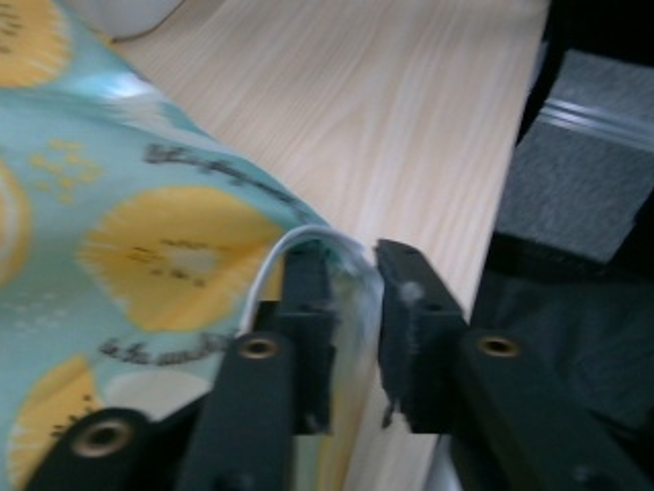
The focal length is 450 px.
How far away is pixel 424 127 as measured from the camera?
19.5 centimetres

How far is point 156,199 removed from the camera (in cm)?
12.0

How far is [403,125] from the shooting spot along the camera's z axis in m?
0.195

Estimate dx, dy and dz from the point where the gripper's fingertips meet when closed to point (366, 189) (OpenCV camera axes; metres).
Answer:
(0.009, -0.030, 0.061)

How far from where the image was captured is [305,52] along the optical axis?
0.716 ft

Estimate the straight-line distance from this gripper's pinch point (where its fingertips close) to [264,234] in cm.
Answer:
2.7

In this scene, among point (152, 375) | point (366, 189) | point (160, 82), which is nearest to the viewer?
point (152, 375)

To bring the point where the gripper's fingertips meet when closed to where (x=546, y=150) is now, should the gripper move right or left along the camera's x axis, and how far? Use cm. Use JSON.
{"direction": "right", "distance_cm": 43.0}

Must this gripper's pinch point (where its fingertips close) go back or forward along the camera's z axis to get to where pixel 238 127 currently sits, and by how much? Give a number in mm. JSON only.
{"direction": "forward", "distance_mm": 73}

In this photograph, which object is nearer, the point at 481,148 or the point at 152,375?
the point at 152,375

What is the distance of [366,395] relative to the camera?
12.5 centimetres

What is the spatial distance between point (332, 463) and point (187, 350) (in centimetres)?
4.9

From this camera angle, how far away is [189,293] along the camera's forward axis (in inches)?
4.73

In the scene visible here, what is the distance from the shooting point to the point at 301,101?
0.654ft

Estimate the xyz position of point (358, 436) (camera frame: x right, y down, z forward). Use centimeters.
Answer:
(0.9, 5.4, 12.6)

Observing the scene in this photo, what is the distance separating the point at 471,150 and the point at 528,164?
30.07 inches

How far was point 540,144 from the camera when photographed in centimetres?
89.9

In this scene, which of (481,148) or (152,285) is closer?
(152,285)

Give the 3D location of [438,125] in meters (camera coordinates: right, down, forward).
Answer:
(0.049, -0.053, 0.197)

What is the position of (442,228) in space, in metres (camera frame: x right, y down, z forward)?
(0.043, -0.007, 0.168)

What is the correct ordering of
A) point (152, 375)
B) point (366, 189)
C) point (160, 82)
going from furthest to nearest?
point (160, 82), point (366, 189), point (152, 375)

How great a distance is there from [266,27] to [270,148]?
0.085 meters

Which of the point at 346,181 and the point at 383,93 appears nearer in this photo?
the point at 346,181

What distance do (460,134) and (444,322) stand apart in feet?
0.466

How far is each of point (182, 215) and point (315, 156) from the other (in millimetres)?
75

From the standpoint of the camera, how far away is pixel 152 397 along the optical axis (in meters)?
0.103

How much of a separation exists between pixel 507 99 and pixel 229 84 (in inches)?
5.09
